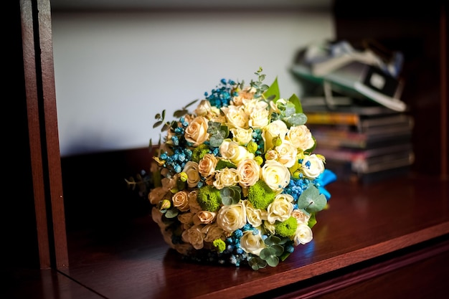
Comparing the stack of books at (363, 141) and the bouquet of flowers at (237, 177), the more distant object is the stack of books.
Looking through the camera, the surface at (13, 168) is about 121 cm away.
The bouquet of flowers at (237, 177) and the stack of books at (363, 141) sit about 49 cm from each other.
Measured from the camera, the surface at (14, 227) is 122 cm away.
